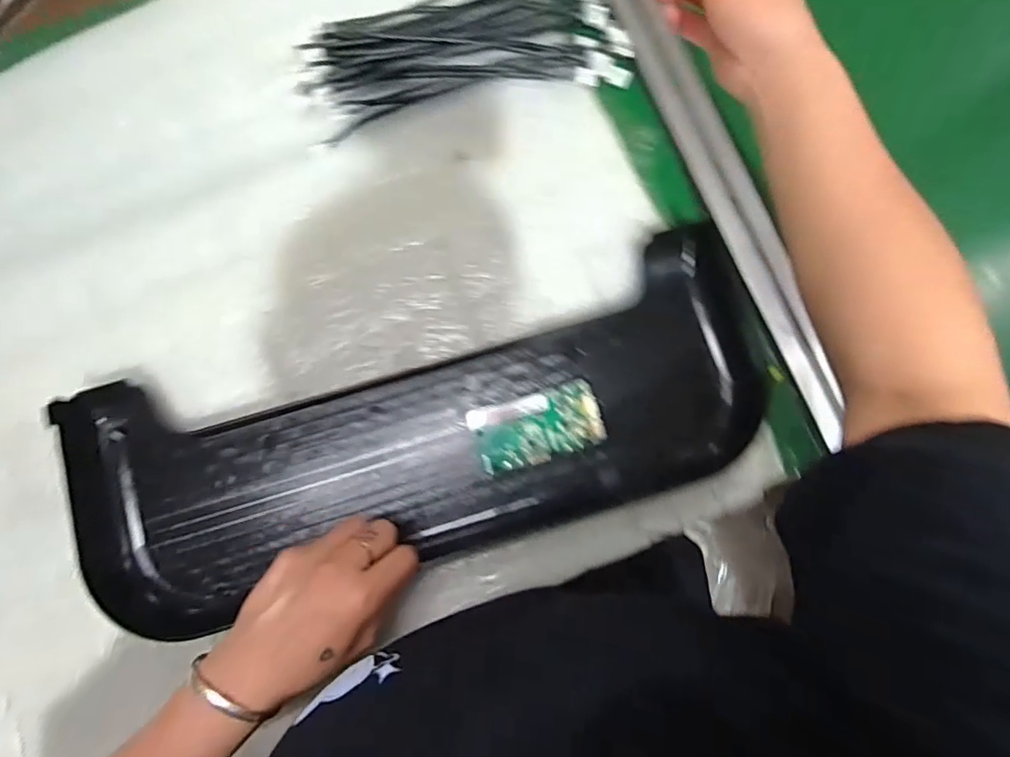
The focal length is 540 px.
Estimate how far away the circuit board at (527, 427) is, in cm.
41.0
